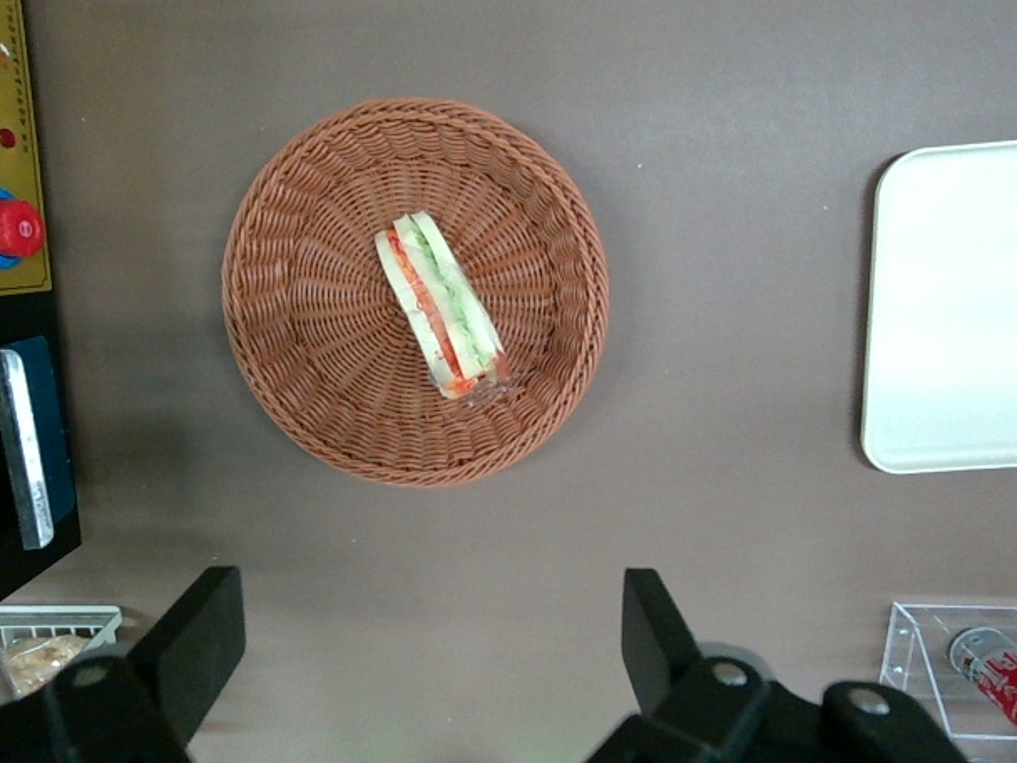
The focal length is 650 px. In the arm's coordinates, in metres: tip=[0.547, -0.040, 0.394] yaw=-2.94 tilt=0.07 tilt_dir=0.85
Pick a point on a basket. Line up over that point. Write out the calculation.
Basket: at (306, 360)
Where the gripper would land: (489, 358)
Error right in the image ≈ -0.159 m
Error up in the image ≈ -0.019 m
Image right, in the arm's axes = (cos(yaw), sin(yaw)) = (cos(-2.94), sin(-2.94)) = (-0.980, -0.200)
Image up, in the arm's axes = (-sin(yaw), cos(yaw)) = (0.200, -0.980)
Move = error right × image right + error up × image up = -0.159 × (-0.980, -0.200) + (-0.019) × (0.200, -0.980) = (0.152, 0.050) m
New position = tip + move = (0.547, -0.040) + (0.152, 0.050) = (0.699, 0.010) m
Length of the move = √(0.152² + 0.050²) = 0.160 m
Lined up before the move (within 0.02 m)? 0.160 ≥ 0.02, so no
